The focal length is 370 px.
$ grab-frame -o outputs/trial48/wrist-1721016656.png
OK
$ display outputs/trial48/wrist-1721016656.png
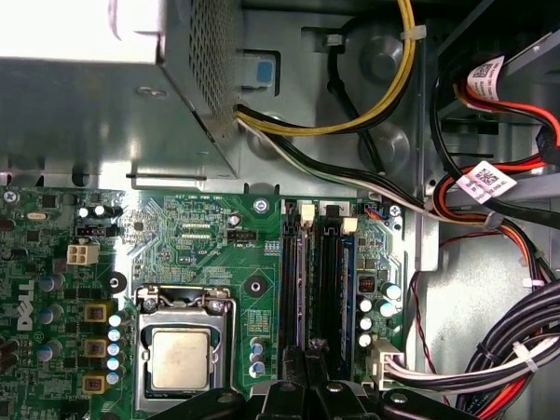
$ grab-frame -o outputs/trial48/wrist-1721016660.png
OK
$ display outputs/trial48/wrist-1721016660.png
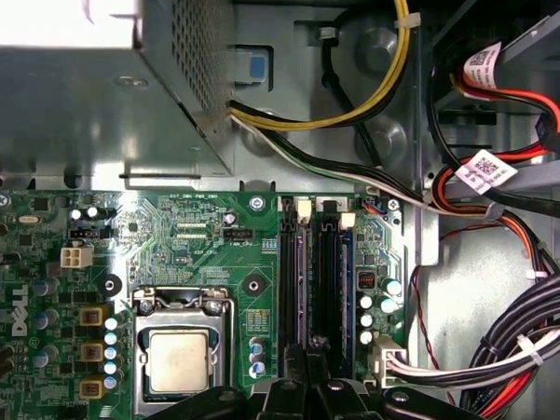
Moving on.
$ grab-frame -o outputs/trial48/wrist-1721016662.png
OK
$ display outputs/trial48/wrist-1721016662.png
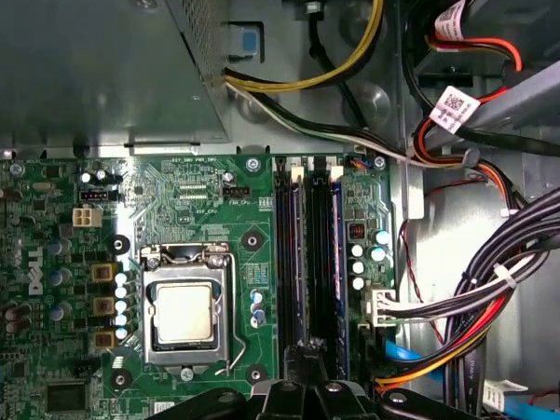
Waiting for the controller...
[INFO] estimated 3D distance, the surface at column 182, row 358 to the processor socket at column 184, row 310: 26 mm
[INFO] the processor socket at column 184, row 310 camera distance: 202 mm
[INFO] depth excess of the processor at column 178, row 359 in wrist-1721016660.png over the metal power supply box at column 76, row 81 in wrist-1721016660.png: 120 mm
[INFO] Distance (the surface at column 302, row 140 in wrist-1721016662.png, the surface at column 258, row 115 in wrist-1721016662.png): 31 mm
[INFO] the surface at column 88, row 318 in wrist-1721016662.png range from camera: 205 mm
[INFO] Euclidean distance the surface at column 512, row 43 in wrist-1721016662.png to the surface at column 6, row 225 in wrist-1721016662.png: 289 mm
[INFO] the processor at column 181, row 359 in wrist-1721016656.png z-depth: 191 mm
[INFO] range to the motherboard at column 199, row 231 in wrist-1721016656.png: 200 mm
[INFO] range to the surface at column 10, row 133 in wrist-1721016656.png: 113 mm
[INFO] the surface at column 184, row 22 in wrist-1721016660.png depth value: 86 mm
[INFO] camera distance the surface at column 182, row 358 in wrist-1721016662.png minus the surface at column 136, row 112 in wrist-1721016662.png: 37 mm
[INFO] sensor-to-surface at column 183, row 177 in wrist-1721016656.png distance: 204 mm
